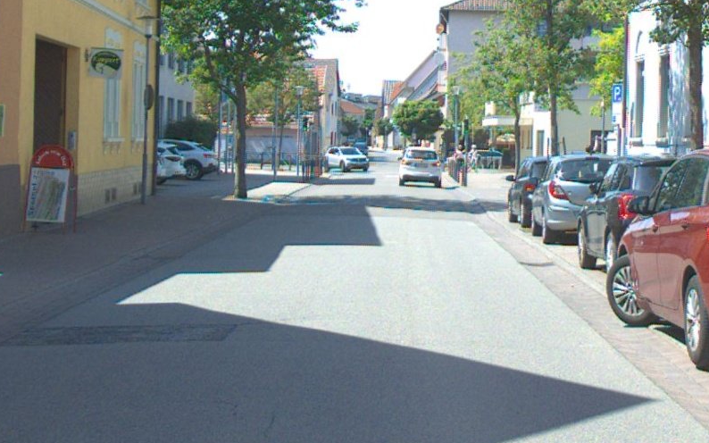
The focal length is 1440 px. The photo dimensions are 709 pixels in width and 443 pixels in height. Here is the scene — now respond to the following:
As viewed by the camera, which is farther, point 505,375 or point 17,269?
point 17,269

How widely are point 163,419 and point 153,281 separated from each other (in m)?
7.90

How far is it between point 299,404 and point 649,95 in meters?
25.1

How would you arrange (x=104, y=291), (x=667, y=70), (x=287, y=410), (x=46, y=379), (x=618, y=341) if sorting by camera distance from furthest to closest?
(x=667, y=70) → (x=104, y=291) → (x=618, y=341) → (x=46, y=379) → (x=287, y=410)

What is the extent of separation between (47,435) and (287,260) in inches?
448

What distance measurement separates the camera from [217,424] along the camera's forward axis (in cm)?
721

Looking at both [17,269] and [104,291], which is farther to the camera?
[17,269]

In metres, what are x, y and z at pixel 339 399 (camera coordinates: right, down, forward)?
(-0.08, 0.93, 8.04)

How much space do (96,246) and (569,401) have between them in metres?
12.9

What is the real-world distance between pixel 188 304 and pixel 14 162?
450 inches

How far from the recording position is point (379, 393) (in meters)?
8.19

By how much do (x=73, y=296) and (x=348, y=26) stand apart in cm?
3196

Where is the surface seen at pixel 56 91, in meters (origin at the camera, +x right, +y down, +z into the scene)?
(-6.00, -2.52, 29.45)

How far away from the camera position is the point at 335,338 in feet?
35.5

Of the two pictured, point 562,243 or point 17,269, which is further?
point 562,243

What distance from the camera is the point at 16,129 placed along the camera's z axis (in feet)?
78.4

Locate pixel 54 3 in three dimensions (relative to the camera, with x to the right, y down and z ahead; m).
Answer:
(-5.44, -3.79, 26.43)

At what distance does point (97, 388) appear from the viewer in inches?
326

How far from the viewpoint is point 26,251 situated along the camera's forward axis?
61.2ft

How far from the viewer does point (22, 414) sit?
7.54 metres

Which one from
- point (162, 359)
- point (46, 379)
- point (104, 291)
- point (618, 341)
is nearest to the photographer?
point (46, 379)

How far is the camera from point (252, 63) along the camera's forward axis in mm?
41938

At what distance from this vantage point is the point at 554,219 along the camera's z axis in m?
24.2
